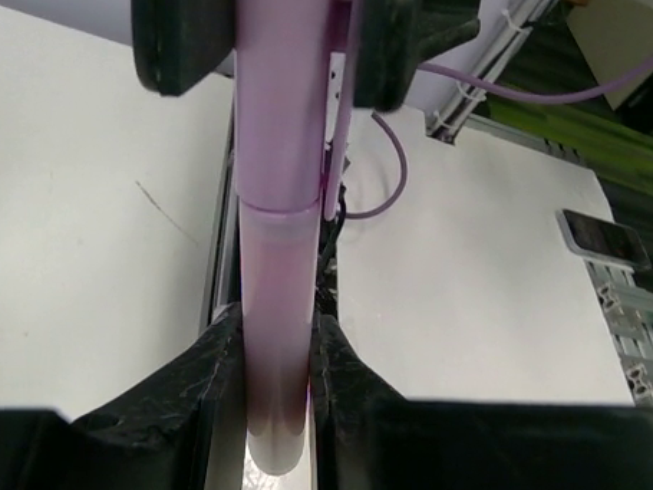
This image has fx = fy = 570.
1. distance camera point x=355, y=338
566 millimetres
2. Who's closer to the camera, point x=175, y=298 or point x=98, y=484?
Point x=98, y=484
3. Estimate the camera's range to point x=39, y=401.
411 millimetres
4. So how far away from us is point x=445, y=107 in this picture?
809 millimetres
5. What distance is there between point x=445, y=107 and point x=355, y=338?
402 millimetres
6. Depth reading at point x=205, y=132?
652 millimetres
